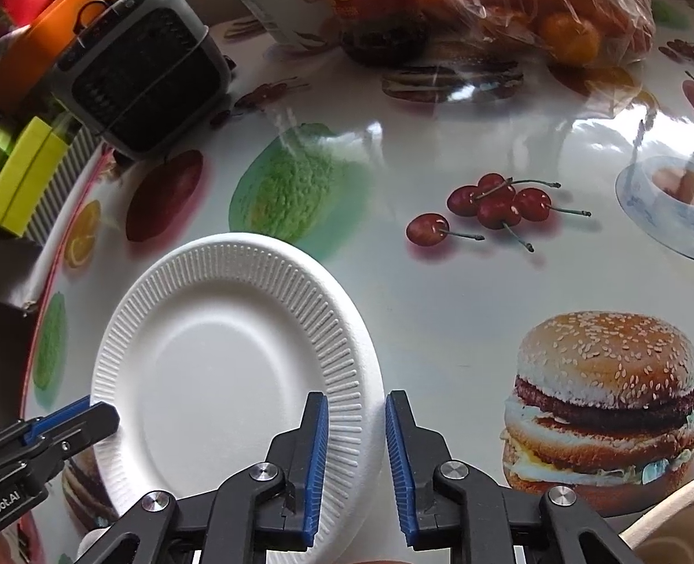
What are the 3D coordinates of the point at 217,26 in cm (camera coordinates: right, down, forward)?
(-17.8, -35.9, 37.9)

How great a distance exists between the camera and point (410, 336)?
143mm

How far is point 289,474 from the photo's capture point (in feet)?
0.253

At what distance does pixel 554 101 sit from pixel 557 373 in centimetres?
15.7

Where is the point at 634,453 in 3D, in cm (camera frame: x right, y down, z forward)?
(11.3, 6.4, 9.3)

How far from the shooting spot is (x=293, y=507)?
0.223ft

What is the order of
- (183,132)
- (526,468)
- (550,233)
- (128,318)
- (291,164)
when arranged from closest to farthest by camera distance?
1. (526,468)
2. (550,233)
3. (128,318)
4. (291,164)
5. (183,132)

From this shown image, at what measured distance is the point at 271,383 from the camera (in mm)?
147

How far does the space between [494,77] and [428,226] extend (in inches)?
4.82

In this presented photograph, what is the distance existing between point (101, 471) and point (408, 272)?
0.655ft

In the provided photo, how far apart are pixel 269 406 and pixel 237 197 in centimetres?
12.8

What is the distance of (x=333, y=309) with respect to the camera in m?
0.137

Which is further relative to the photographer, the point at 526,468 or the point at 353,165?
the point at 353,165

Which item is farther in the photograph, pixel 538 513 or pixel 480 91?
pixel 480 91

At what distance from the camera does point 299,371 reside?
0.471 ft

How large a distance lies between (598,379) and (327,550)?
123mm

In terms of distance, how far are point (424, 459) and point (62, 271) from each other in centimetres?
35.6

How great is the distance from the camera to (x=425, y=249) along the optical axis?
0.509 feet

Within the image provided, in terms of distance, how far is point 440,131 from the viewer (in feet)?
0.588

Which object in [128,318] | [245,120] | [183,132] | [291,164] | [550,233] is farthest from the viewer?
[183,132]

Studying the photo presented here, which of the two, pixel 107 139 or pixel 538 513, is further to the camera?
pixel 107 139

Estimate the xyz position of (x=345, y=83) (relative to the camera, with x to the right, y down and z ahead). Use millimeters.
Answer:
(-1, -140, 222)

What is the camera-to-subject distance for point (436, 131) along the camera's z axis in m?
0.180
